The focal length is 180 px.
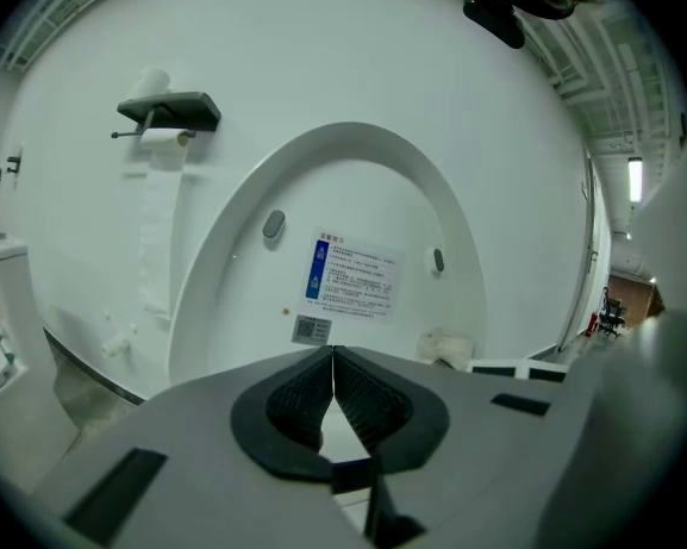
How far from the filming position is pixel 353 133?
0.218m

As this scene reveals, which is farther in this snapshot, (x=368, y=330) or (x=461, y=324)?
(x=461, y=324)

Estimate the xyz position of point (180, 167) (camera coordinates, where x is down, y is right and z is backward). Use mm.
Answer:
(-213, -327, -243)

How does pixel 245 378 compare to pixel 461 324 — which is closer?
pixel 245 378

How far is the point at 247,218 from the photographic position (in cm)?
19.1

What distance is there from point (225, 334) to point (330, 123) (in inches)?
11.97

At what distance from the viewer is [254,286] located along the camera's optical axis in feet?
0.674

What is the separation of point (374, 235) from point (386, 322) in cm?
13.2

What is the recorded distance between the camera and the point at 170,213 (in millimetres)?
261

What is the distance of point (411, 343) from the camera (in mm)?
285

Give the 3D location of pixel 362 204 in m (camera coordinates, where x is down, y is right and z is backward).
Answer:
(-0.103, 0.029, -0.252)

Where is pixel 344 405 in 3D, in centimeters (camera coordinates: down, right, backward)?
(8.1, 0.2, -9.8)

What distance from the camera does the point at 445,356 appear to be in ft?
0.794

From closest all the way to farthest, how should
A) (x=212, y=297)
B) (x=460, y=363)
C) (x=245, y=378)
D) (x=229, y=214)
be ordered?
(x=245, y=378)
(x=229, y=214)
(x=212, y=297)
(x=460, y=363)

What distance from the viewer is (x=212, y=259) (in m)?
0.164

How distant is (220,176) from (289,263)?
30.0 cm

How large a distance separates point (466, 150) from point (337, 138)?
0.460 meters

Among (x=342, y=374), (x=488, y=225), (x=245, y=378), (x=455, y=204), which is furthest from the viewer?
(x=488, y=225)

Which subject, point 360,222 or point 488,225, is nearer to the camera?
point 360,222

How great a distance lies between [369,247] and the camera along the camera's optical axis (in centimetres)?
25.6

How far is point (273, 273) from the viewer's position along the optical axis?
213mm

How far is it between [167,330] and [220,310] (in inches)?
15.38

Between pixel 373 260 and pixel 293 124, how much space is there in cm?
35.3
